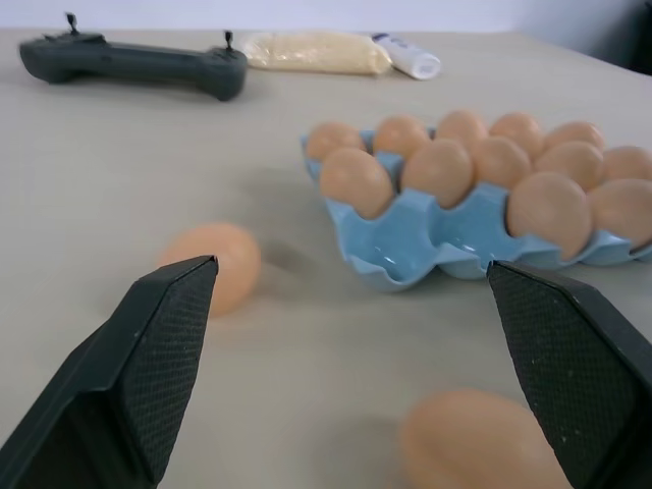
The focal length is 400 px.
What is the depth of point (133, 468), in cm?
6.2
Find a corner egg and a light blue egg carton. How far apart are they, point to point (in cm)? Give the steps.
Corner egg: pixel (354, 178), depth ≈ 21.3 cm
Light blue egg carton: pixel (392, 250), depth ≈ 21.0 cm
Offset in the image plane ≈ 4.3 cm
Depth offset = 21.3 - 21.0 = 0.3 cm
Distance = √(offset in the image plane² + depth offset²) = √(4.3² + 0.3²) = 4.3 cm
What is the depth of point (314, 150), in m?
0.25
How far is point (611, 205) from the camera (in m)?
0.21
